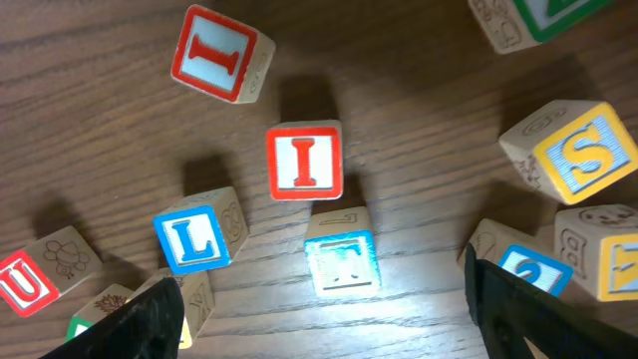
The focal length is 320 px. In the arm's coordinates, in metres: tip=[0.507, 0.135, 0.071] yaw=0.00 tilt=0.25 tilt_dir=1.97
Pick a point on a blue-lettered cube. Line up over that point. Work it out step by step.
Blue-lettered cube: at (200, 224)
Going straight down, the gripper lands at: (326, 238)
Offset right in the image ≈ -0.056 m
Offset up in the image ≈ 0.004 m
Image right, in the arm's axes = (cos(yaw), sin(yaw)) = (cos(0.00), sin(0.00)) = (1.000, 0.000)
Image up, in the arm's axes = (-sin(yaw), cos(yaw)) = (0.000, 1.000)
Move = offset right * image right + offset up * image up = -0.056 * (1.000, 0.000) + 0.004 * (0.000, 1.000) = (-0.056, 0.004) m
New position = tip + move = (0.507, 0.135) + (-0.056, 0.004) = (0.451, 0.139) m
Distance to move = sqrt((-0.056)^2 + 0.004^2) = 0.056 m
Lined up already (within 0.02 m)? 0.056 >= 0.02, so no
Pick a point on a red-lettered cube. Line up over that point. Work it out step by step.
Red-lettered cube: at (302, 143)
Going straight down, the gripper lands at: (326, 238)
Offset right in the image ≈ -0.010 m
Offset up in the image ≈ 0.041 m
Image right, in the arm's axes = (cos(yaw), sin(yaw)) = (cos(0.00), sin(0.00)) = (1.000, 0.000)
Image up, in the arm's axes = (-sin(yaw), cos(yaw)) = (0.000, 1.000)
Move = offset right * image right + offset up * image up = -0.010 * (1.000, 0.000) + 0.041 * (0.000, 1.000) = (-0.010, 0.041) m
New position = tip + move = (0.507, 0.135) + (-0.010, 0.041) = (0.497, 0.176) m
Distance to move = sqrt((-0.010)^2 + 0.041^2) = 0.042 m
Lined up already (within 0.02 m)? 0.042 >= 0.02, so no
